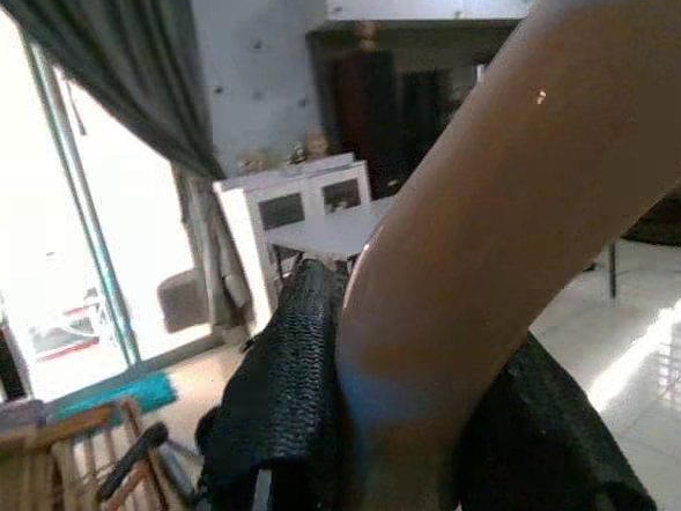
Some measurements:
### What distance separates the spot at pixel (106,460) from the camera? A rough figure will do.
100 cm.

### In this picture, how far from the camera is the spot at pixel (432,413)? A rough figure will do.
6 cm.

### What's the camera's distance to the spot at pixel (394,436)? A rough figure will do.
6 cm.

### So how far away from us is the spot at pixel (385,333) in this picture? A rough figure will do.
6 cm.

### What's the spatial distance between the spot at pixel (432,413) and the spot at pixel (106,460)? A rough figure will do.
114 cm.

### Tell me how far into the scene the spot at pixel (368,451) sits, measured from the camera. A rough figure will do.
6 cm.

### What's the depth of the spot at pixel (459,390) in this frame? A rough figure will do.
6 cm.

